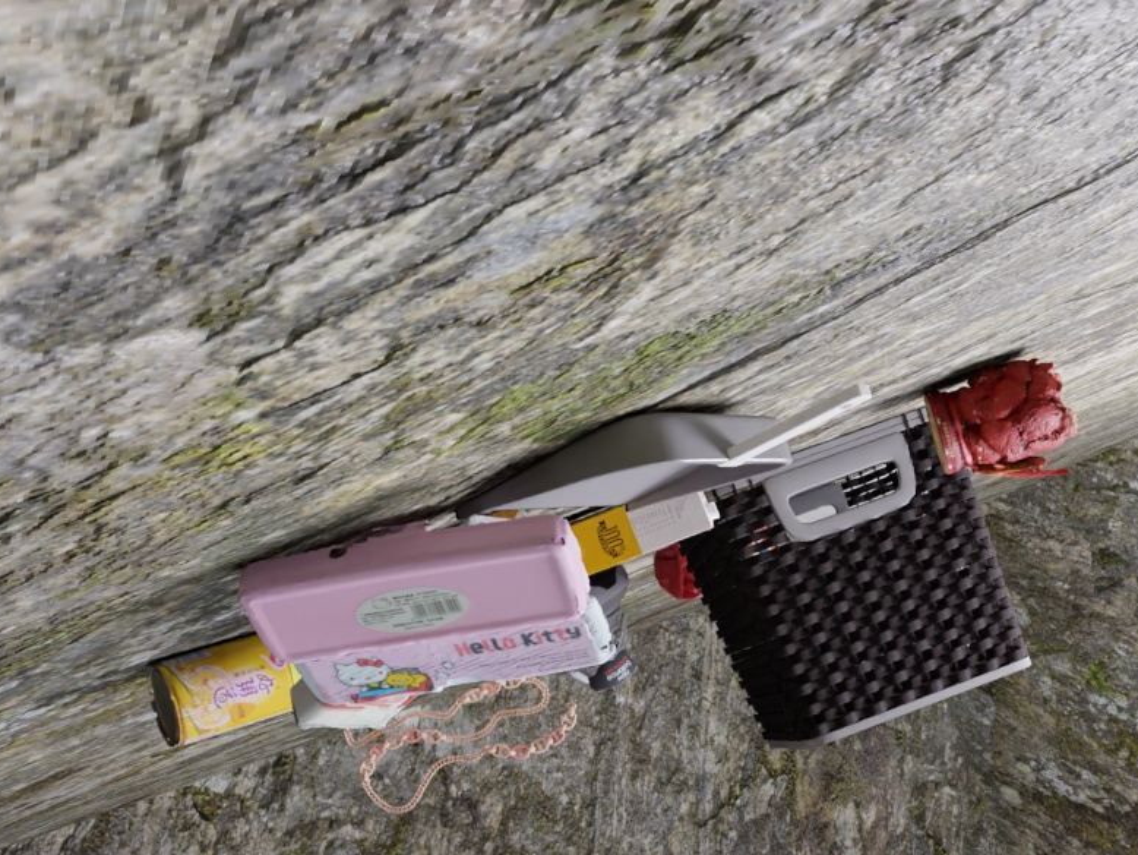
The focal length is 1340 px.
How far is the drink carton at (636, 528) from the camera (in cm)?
105.4
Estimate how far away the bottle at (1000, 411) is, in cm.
108.5
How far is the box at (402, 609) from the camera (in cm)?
81.3
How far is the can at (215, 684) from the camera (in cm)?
103.6
